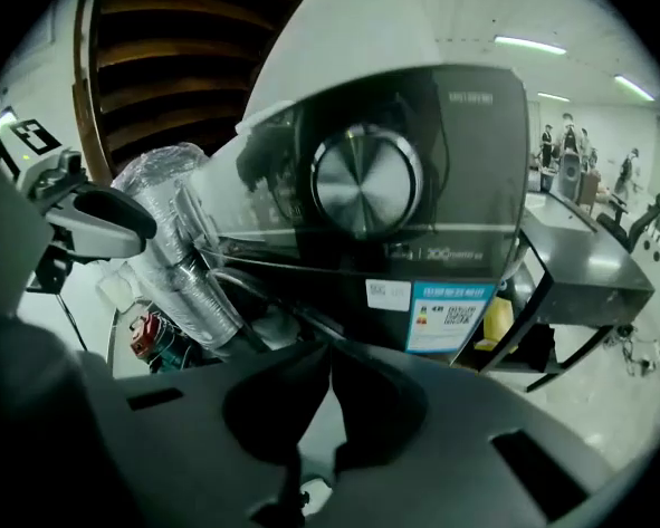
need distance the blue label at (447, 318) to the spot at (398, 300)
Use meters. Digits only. 0.051
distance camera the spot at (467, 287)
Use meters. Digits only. 0.107
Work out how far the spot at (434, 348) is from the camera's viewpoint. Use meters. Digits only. 0.163
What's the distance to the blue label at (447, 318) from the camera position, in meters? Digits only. 0.131
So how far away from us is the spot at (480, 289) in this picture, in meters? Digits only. 0.104
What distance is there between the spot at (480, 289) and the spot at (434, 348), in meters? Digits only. 0.098
